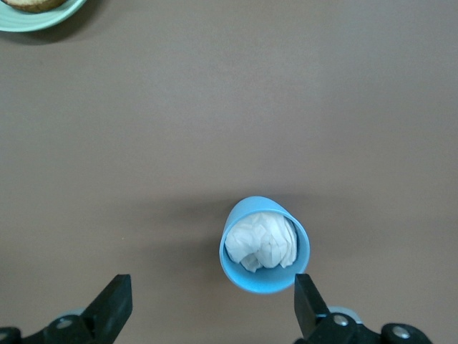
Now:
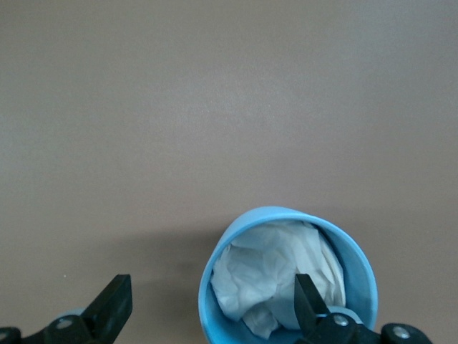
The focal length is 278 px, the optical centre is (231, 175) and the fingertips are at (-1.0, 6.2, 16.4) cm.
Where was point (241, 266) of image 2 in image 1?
[240, 233]
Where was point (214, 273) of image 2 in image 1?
[226, 238]
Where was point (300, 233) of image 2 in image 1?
[275, 216]
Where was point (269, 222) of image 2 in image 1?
[258, 211]
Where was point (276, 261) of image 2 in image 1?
[260, 231]
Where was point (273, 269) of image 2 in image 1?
[259, 235]
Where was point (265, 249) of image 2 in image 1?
[254, 224]
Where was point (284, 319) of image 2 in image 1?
[264, 262]
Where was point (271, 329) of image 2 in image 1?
[256, 267]
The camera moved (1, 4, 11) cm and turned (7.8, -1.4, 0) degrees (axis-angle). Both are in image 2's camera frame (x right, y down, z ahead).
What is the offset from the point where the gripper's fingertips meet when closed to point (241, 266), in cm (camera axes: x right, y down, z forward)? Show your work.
In image 1: (240, 233)
Lens distortion: small
Corrected for the turn = (240, 233) rotated by (-7.8, 1.4, 0) degrees = (247, 274)
Parallax in y = 274 - 266 = 8 px, too small to triangulate
Depth by eye ≈ 15.0 cm
Right of the camera = (x - centre x) · depth / focal length = (241 - 231) · 15.0 / 278 = 0.5 cm
Down from the camera = (y - centre y) · depth / focal length = (266 - 175) · 15.0 / 278 = 4.9 cm
Offset = (right, down, depth) - fingertips = (0.5, 4.9, 15.0) - (-1.0, 6.2, 16.4) = (1.5, -1.3, -1.4) cm
Is that point where the fingertips would close? maybe
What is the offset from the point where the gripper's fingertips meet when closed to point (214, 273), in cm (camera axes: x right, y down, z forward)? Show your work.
In image 1: (226, 238)
Lens distortion: small
Corrected for the turn = (226, 238) rotated by (-7.8, 1.4, 0) degrees = (233, 279)
Parallax in x = 233 - 214 = 19 px
Pixels from centre = 233 - 231 = 2 px
Depth = (focal length · move right - pixels from centre · move ahead) / parallax = (278 · 1 - 2 · 11) / 19 = (278 - 22) / 19 = 256 / 19 = 13.5 cm
Right of the camera = (x - centre x) · depth / focal length = (214 - 231) · 13.5 / 278 = -0.8 cm
Down from the camera = (y - centre y) · depth / focal length = (273 - 175) · 13.5 / 278 = 4.8 cm
Offset = (right, down, depth) - fingertips = (-0.8, 4.8, 13.5) - (-1.0, 6.2, 16.4) = (0.2, -1.4, -2.9) cm
Is that point where the fingertips would close? maybe
